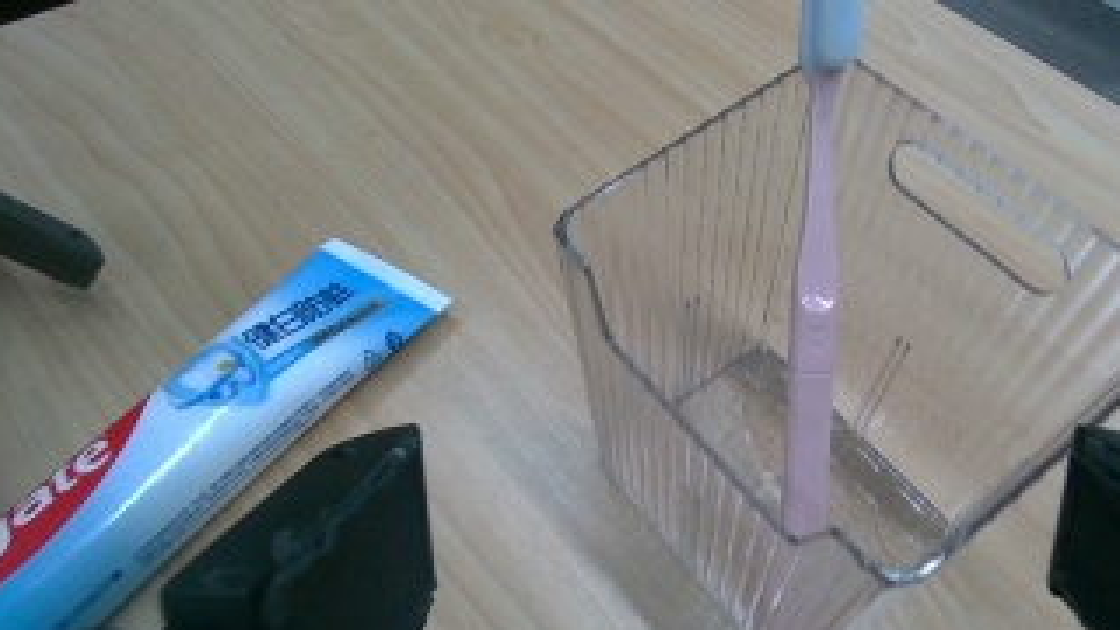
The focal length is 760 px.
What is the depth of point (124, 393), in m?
0.266
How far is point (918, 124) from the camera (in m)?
0.184
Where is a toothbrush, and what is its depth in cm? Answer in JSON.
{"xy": [803, 411], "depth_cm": 20.3}
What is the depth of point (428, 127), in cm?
34.4
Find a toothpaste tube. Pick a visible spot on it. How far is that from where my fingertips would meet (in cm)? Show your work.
Where the fingertips would meet: at (734, 463), depth ≈ 11.2 cm
Toothpaste tube: at (43, 575), depth ≈ 20.0 cm
Ahead = object depth − fingertip depth = 20.0 − 11.2 = 8.8 cm
Right of the fingertips ≈ -17.6 cm
Down from the fingertips ≈ 3.5 cm
Distance = √(ahead² + right² + down²) = √(8.8² + (-17.6)² + 3.5²) = 20.0 cm
